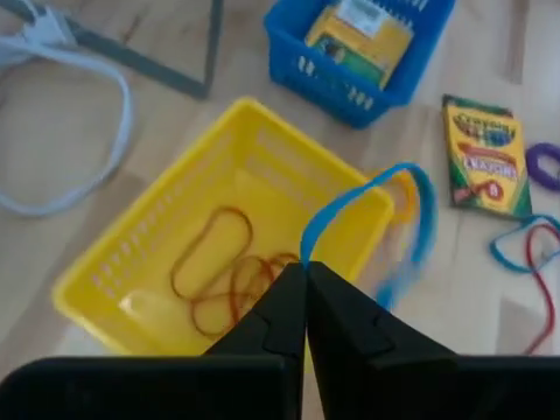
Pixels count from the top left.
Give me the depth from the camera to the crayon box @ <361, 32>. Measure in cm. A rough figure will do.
32 cm.
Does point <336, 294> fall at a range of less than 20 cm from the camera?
Yes.
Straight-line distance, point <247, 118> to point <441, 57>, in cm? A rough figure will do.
25 cm.
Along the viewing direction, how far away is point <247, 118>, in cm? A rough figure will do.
23 cm.
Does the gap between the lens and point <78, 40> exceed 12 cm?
Yes.
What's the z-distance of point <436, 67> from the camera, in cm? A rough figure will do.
37 cm.
